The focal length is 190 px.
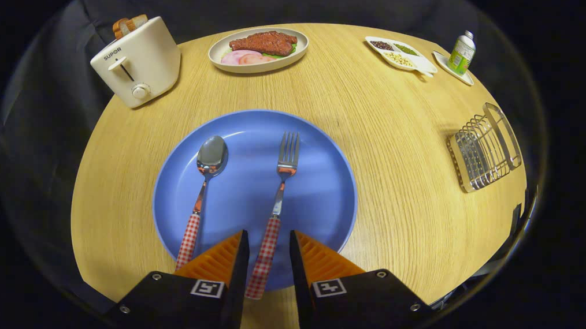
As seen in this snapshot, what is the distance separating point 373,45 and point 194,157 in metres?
0.435

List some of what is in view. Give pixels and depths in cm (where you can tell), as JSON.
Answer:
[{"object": "divided condiment tray", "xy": [400, 53], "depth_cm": 30.6}, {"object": "small bottle", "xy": [462, 53]}, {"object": "wire cutlery holder", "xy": [484, 153]}, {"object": "fork", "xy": [279, 190], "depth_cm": 18.9}, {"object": "blue plate", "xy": [316, 202], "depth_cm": 18.7}, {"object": "white toaster", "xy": [137, 60], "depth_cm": 17.6}]

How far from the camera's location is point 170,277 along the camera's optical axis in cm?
6.2

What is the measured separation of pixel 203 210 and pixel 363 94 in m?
0.289

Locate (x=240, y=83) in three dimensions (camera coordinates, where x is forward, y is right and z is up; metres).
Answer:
(0.280, -0.085, 0.156)

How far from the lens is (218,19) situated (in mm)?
409

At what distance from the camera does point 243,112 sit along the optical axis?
207 mm

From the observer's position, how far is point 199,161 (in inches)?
7.68

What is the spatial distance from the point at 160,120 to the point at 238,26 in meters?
0.490

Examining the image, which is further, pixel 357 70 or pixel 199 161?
pixel 357 70

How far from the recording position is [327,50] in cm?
32.4

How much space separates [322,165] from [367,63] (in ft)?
0.903

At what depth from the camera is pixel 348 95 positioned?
265mm

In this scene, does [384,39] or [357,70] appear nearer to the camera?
[357,70]

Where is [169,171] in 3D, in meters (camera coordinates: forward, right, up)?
(0.178, -0.135, -0.010)

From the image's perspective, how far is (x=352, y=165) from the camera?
0.716ft

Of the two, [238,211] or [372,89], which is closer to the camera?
[238,211]

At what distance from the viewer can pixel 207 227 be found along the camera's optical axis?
0.571ft
